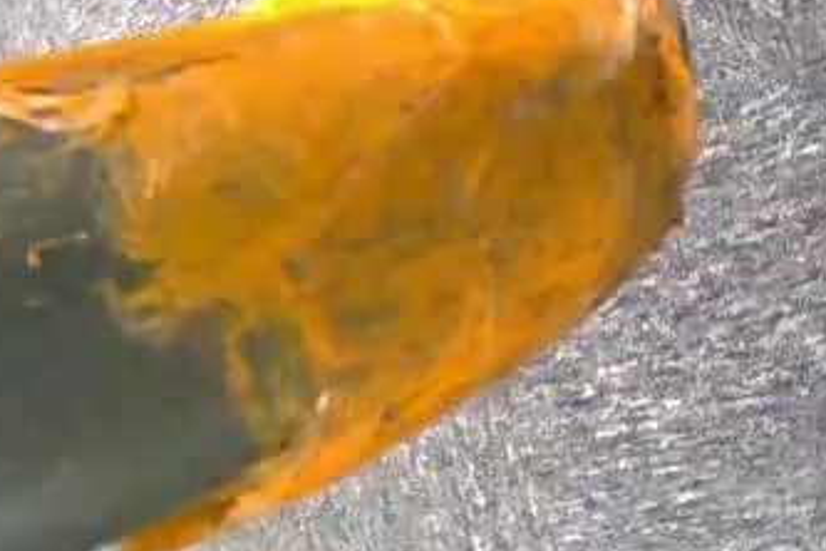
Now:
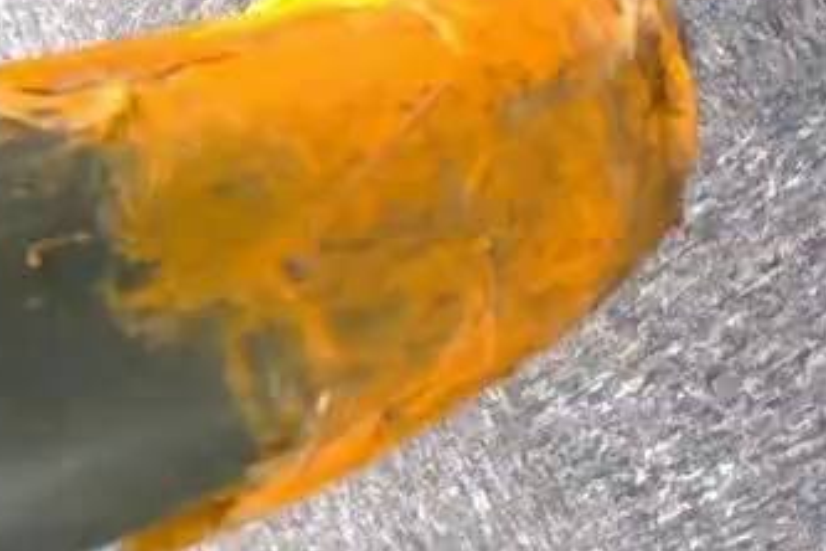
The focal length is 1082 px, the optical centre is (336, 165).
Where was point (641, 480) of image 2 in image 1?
[587, 394]
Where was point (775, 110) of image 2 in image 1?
[811, 73]
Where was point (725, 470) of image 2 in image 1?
[671, 405]
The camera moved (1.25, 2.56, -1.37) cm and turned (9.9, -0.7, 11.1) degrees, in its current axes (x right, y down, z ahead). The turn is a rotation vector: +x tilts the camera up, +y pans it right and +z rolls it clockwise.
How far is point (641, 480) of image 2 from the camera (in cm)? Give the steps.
In image 1: (587, 394)
Lens distortion: small
Corrected for the turn = (587, 394) rotated by (-9.9, 0.7, -11.1) degrees = (674, 540)
Disparity in y = 540 − 480 = 60 px
Pixels from centre = 540 − 165 = 375 px
Depth = (focal length × move down − pixels from centre × move ahead) ÷ disparity = (1082 × 2.56 − 375 × (-1.37)) ÷ 60 = (2769.92 − (-513.75)) ÷ 60 = 3283.67 ÷ 60 = 54.7 cm
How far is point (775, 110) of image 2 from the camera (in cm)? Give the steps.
In image 1: (811, 73)
Lens distortion: small
Corrected for the turn = (811, 73) rotated by (-9.9, 0.7, -11.1) degrees = (815, 168)
Disparity in y = 168 − 110 = 58 px
Pixels from centre = 168 − 165 = 3 px
Depth = (focal length × move down − pixels from centre × move ahead) ÷ disparity = (1082 × 2.56 − 3 × (-1.37)) ÷ 58 = (2769.92 − (-4.11)) ÷ 58 = 2774.03 ÷ 58 = 47.8 cm
